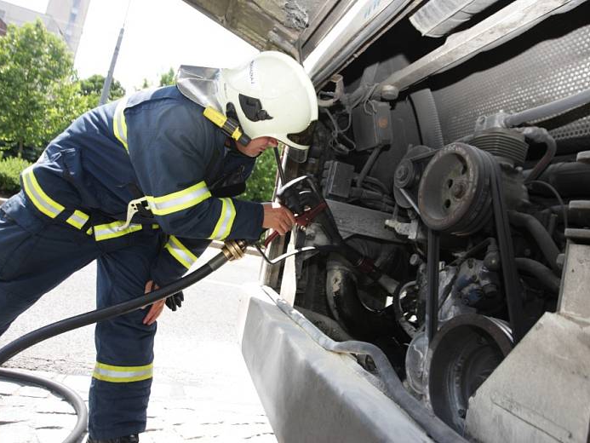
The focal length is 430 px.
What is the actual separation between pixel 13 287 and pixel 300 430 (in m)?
1.45

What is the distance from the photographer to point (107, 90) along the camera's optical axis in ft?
43.1

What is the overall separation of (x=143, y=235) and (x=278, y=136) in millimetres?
920

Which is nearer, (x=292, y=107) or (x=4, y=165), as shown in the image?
(x=292, y=107)

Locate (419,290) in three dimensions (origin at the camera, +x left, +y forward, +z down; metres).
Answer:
(-0.55, 1.95, 0.31)

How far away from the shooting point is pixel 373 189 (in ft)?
8.10

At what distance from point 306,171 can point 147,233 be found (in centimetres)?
96

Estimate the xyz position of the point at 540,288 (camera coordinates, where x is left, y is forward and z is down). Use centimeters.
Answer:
(-85, 154, 23)

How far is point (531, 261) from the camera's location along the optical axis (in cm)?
145

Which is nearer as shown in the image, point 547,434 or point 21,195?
point 547,434

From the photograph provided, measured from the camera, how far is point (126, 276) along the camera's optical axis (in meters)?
2.16

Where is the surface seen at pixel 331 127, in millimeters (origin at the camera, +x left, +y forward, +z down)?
(-210, 2496, -542)

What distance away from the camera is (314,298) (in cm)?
248

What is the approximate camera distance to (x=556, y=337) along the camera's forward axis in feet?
2.94

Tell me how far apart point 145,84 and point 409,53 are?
2323cm

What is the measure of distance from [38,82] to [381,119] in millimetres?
16107

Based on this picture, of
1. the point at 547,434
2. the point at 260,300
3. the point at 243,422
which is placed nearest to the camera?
the point at 547,434

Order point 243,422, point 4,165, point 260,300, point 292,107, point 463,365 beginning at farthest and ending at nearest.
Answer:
1. point 4,165
2. point 243,422
3. point 260,300
4. point 292,107
5. point 463,365

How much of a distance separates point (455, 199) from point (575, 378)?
2.49 ft

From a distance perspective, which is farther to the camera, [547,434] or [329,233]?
[329,233]

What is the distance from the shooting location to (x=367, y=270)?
93.7 inches

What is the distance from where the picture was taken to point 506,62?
1701 millimetres

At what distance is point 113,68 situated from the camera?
14.0 m
